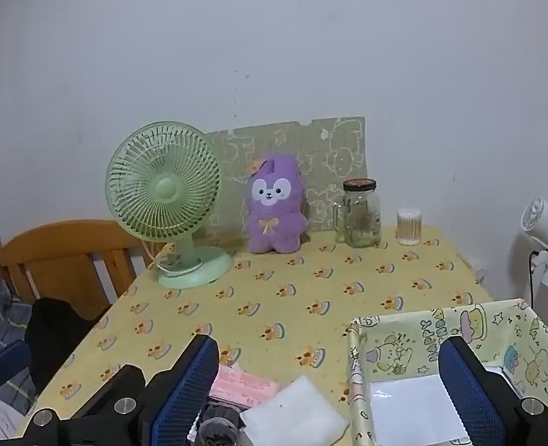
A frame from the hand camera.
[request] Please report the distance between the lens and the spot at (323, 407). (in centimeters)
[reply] 26.7 centimetres
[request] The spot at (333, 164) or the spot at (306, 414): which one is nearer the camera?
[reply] the spot at (306, 414)
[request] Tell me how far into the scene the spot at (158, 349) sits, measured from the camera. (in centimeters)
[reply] 43.9 centimetres
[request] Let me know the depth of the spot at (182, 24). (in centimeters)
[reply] 67.4 centimetres
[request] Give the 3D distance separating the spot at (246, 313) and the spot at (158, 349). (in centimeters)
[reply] 15.4 centimetres
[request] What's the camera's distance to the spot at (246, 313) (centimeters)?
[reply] 50.0 centimetres
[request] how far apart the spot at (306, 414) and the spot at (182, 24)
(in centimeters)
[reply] 83.9 centimetres
